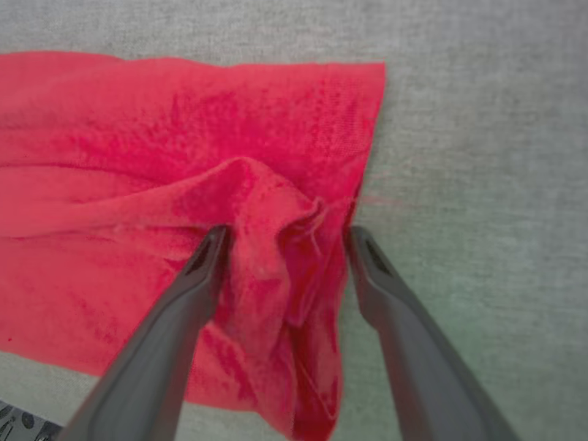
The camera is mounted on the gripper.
Compute the norm of the vector from pixel (308,122) to the garment at (77,153). Measure in mm. Format: JSON
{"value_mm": 94}

What's the straight distance from pixel (425,59) over to pixel (326,26) (mm)? Format: JSON
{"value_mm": 34}

How far is pixel (342,62) located from pixel (352,195) (mm)? Format: JSON
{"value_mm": 44}

What is the distance between pixel (527,59) and pixel (178,244), measured point to point (mm)? Format: JSON
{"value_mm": 129}

What's the distance to the garment at (77,153) from the camera position (mm)? Format: JSON
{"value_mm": 115}

How far does pixel (178,244) lie from the point of view of this shot (mm)? Format: JSON
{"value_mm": 110}

Depth estimate for pixel (342,62), please. Measure in mm. Format: JSON
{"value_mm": 97}

